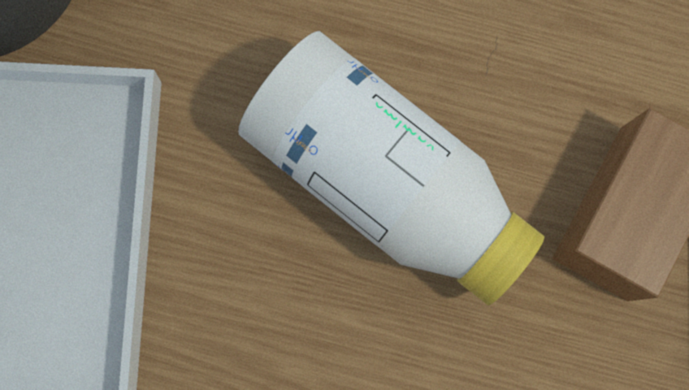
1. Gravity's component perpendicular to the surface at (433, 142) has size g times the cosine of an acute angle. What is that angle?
33°
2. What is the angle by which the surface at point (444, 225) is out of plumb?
59°
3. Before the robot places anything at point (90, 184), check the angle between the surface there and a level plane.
0°
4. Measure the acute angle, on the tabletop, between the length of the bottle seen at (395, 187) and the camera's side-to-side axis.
39°
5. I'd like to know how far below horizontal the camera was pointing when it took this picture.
80°
